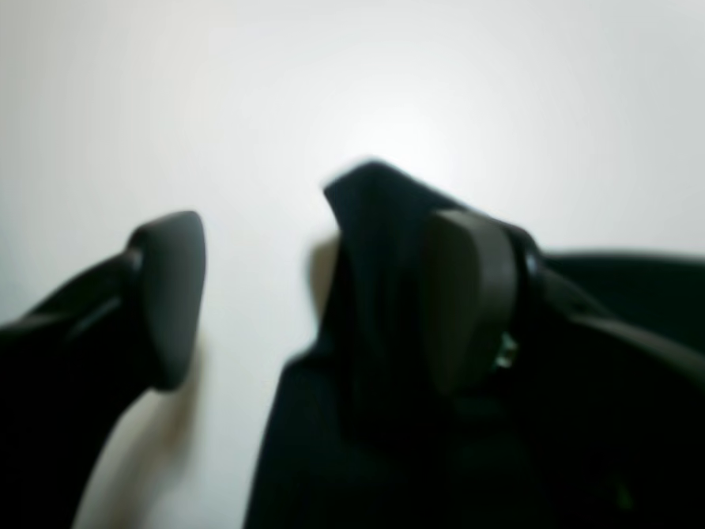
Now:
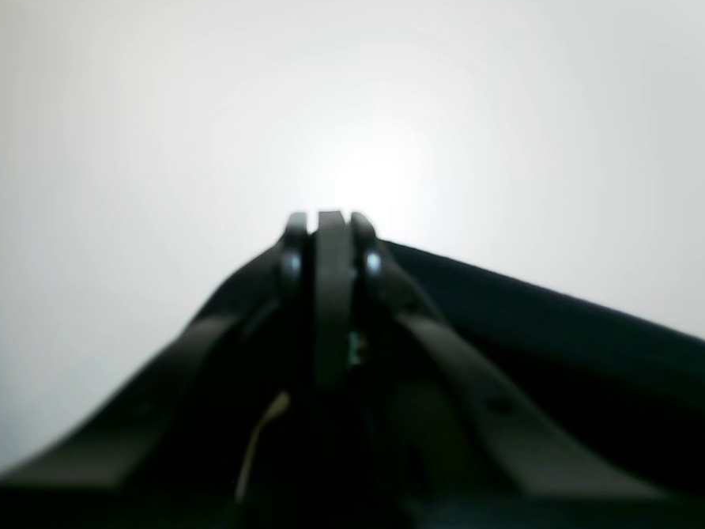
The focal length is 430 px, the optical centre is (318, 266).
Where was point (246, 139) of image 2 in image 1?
[249, 99]
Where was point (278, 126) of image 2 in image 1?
[280, 86]
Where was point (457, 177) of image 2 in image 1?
[460, 127]
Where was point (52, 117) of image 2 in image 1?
[65, 88]
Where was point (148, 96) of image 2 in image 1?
[155, 62]
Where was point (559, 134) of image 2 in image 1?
[568, 80]
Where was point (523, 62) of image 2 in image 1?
[530, 7]
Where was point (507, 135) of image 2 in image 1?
[512, 83]
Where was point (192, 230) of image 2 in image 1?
[198, 189]
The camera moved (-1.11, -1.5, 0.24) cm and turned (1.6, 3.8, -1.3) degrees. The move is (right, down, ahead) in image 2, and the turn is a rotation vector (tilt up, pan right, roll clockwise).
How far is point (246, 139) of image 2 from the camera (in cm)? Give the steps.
In image 1: (249, 99)
Lens distortion: small
Corrected for the turn = (249, 99) rotated by (-1.6, -3.8, 1.3) degrees = (224, 109)
Shift in y = 109 − 139 = -30 px
Pixels from centre = 109 − 266 = -157 px
Depth = (focal length × move down − pixels from centre × move ahead) / shift = (430 × (-1.5) − (-157) × 0.24) / (-30) = (-645 − (-37.68)) / (-30) = -607.32 / (-30) = 20.2 cm
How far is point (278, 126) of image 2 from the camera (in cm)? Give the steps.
In image 1: (280, 86)
Lens distortion: small
Corrected for the turn = (280, 86) rotated by (-1.6, -3.8, 1.3) degrees = (256, 97)
Shift in y = 97 − 126 = -29 px
Pixels from centre = 97 − 266 = -169 px
Depth = (focal length × move down − pixels from centre × move ahead) / shift = (430 × (-1.5) − (-169) × 0.24) / (-29) = (-645 − (-40.56)) / (-29) = -604.44 / (-29) = 20.8 cm
